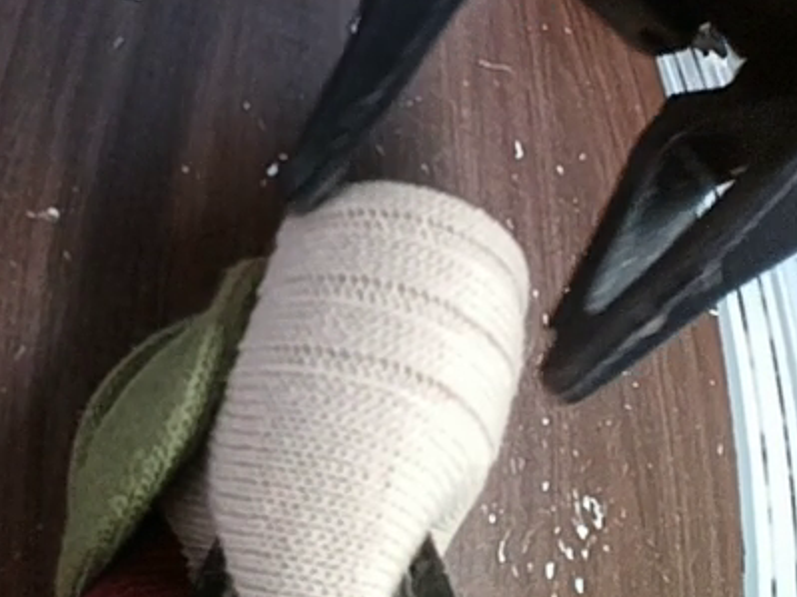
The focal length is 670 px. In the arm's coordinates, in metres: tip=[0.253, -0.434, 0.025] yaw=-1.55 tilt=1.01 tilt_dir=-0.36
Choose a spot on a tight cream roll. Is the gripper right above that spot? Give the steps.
Tight cream roll: at (366, 396)
Going straight down, the gripper lands at: (251, 551)
Gap right in the image ≈ -0.009 m (as if seen from straight overhead; perspective puts the point's pixel right of the landing spot)
Gap up in the image ≈ 0.020 m
Image right, in the arm's axes = (cos(yaw), sin(yaw)) = (cos(-1.55), sin(-1.55)) = (0.021, -1.000)
Image up, in the arm's axes = (-sin(yaw), cos(yaw)) = (1.000, 0.021)
Move = gap right × image right + gap up × image up = -0.009 × (0.021, -1.000) + 0.020 × (1.000, 0.021) = (0.020, 0.009) m
Goal = tip + move = (0.253, -0.434) + (0.020, 0.009) = (0.273, -0.425) m
Length of the move = √(0.020² + 0.009²) = 0.022 m
Lined up (within 0.02 m)? 0.022 ≥ 0.02, so no
